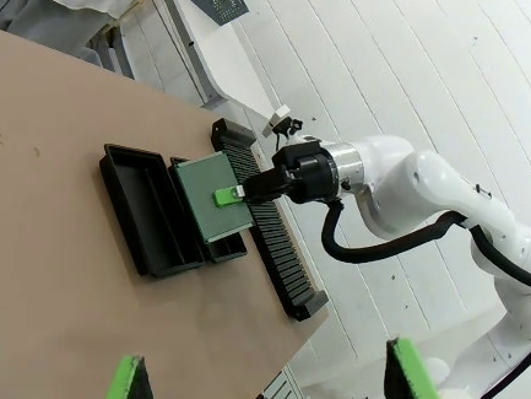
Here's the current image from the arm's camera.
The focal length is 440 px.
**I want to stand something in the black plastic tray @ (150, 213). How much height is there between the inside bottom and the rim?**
27 mm

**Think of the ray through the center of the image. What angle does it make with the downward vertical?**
72 degrees

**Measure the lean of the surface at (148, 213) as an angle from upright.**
89 degrees

